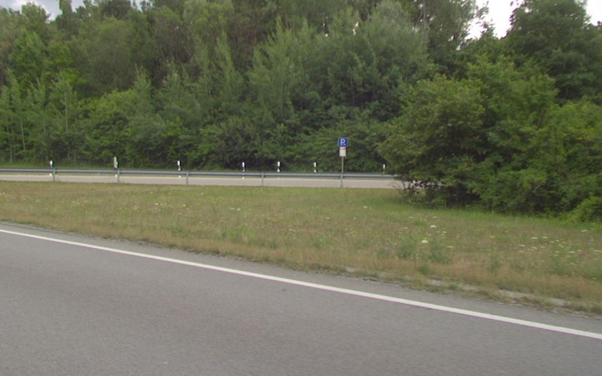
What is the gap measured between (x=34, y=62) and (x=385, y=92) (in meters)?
42.6

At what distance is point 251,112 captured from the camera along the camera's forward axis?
47.0 meters

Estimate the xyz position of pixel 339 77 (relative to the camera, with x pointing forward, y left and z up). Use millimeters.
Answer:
(46414, -2996, 8589)

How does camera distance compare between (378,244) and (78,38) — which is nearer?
(378,244)

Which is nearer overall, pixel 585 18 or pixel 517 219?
pixel 517 219

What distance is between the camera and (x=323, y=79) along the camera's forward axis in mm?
45572

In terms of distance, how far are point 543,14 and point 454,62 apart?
8498 mm

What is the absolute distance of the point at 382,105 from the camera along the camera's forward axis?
44.0 metres

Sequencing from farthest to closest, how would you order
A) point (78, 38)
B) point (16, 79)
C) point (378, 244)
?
point (78, 38)
point (16, 79)
point (378, 244)

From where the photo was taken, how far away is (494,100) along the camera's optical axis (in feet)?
64.3

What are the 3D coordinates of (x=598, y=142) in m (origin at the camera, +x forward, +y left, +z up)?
(17.34, -8.37, 1.30)

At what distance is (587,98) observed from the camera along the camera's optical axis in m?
20.0

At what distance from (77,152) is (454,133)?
44.1 m

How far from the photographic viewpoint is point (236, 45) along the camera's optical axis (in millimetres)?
61296

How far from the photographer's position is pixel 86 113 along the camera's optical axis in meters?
57.0

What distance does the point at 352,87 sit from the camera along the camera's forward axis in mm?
45480

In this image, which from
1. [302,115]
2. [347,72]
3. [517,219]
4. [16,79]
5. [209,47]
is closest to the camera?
[517,219]

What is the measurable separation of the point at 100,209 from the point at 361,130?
83.2 feet

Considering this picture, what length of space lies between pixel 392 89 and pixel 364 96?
11.0ft

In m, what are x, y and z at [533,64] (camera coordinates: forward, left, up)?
(40.66, -15.64, 8.20)

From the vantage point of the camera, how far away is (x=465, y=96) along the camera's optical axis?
1883 cm

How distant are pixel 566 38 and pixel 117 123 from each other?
37.1 meters

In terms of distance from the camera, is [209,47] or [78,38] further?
[78,38]
